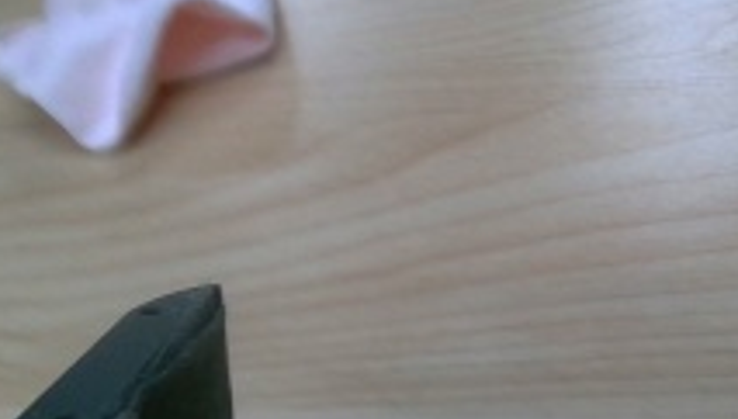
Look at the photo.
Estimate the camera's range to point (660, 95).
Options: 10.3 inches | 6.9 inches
6.9 inches
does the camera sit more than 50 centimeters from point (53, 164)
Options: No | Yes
No
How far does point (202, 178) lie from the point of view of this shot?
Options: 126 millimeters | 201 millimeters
201 millimeters
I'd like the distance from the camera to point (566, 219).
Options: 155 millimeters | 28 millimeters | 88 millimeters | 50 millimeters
155 millimeters
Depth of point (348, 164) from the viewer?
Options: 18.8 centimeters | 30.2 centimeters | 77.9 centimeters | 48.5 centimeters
18.8 centimeters
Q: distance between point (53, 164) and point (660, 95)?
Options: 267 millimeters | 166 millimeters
166 millimeters
